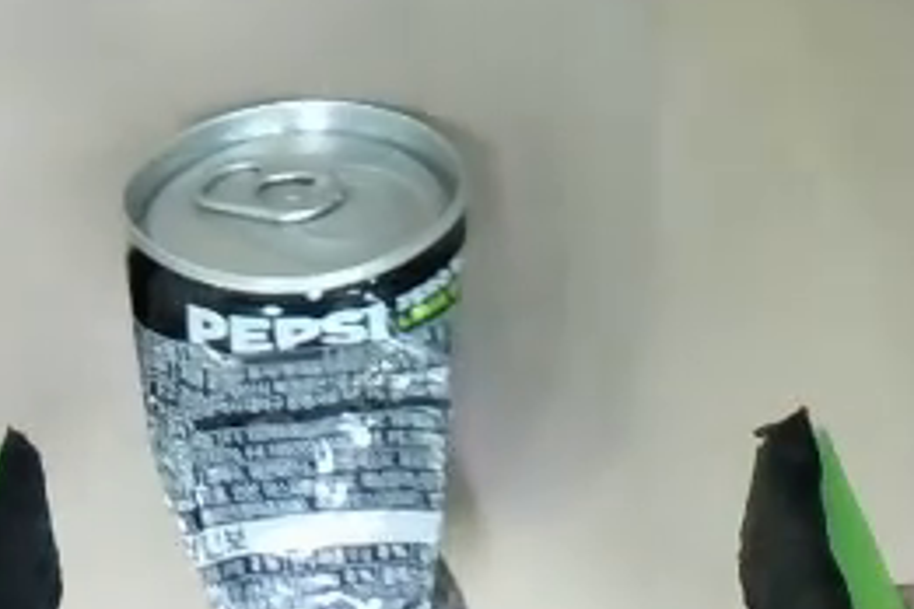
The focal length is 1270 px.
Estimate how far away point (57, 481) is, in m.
0.27
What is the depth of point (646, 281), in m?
0.20
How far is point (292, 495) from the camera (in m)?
0.18
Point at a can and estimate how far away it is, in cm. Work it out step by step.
Position in the image: (295, 229)
Edges: (148, 427), (446, 423)
Size in pixels = √((446 − 148)² + (427 − 423)²) = 298 px
True size ≈ 4.3 cm
Depth = focal length × true size ÷ size in pixels = 1270 × 4.3 ÷ 298 = 18.3 cm
